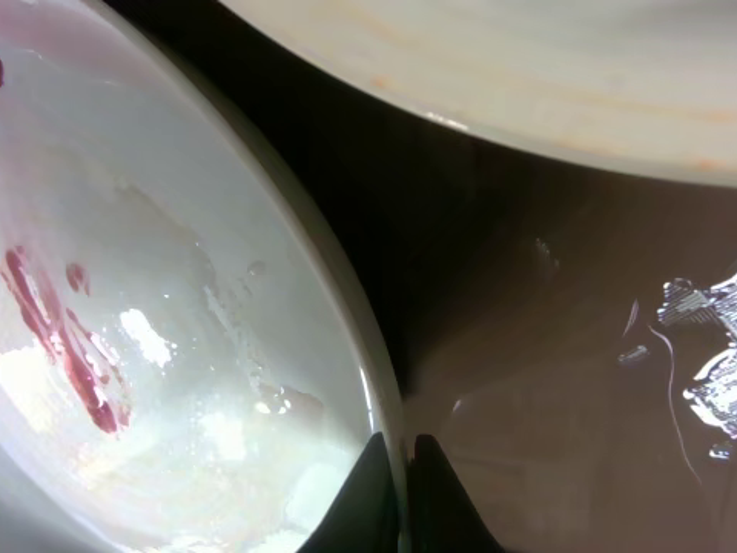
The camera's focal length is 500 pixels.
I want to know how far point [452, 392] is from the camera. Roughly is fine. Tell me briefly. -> From the lens, point [452, 392] is about 102 mm away.
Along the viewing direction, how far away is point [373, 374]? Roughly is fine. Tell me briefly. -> Measured from the camera, point [373, 374] is 95 mm away.
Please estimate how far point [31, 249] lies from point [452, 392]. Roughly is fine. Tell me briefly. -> Point [31, 249] and point [452, 392] sit about 103 mm from each other.
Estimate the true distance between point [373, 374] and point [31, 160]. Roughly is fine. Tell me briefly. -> As the crow flies, point [373, 374] to point [31, 160] is 87 mm.
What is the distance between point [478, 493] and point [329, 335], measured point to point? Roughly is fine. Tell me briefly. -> The direct distance between point [478, 493] and point [329, 335] works out to 52 mm.
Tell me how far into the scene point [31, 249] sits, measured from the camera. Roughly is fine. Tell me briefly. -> The estimated depth of point [31, 249] from the camera is 122 mm.
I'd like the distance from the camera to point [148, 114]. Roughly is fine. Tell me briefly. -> Point [148, 114] lies at roughly 95 mm from the camera.
